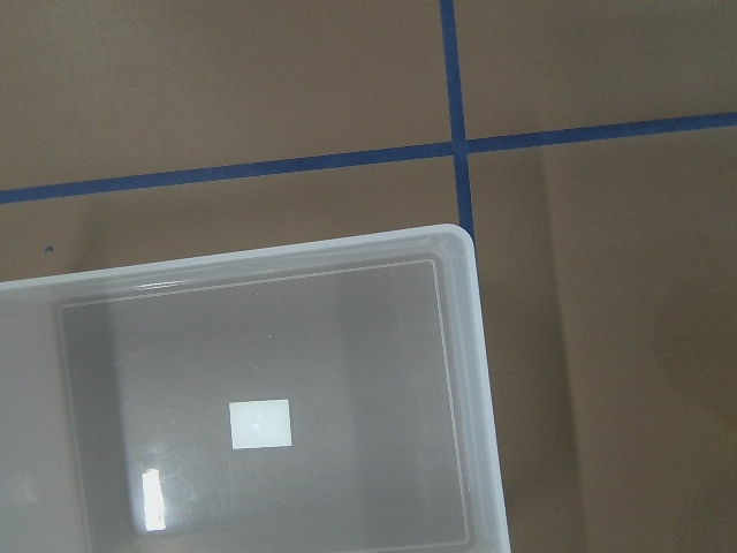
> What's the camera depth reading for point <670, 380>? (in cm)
about 37.8 centimeters
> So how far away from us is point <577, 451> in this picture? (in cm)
about 38.2 centimeters
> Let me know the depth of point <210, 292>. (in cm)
about 39.5 centimeters
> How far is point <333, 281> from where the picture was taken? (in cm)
about 39.0 centimeters
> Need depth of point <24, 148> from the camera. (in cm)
about 40.3 centimeters
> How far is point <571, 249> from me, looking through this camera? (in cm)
about 38.1 centimeters
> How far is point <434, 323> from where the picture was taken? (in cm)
about 38.6 centimeters
